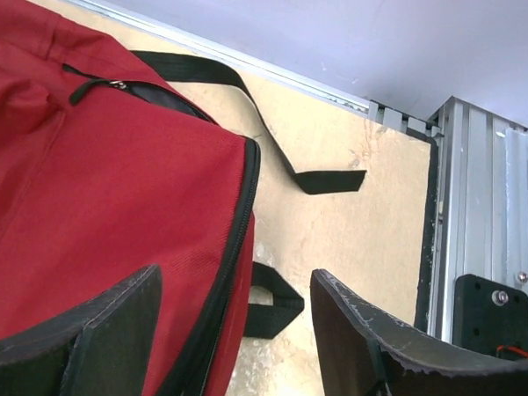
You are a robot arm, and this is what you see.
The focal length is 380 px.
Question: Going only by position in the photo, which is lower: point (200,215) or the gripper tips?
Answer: The gripper tips are lower in the photo.

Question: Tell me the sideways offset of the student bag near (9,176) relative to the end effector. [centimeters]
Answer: Roughly 16.5cm to the left for the student bag near (9,176).

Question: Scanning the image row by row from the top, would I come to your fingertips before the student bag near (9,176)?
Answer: No.

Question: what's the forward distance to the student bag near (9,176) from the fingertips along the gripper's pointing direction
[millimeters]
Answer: Something like 114mm.

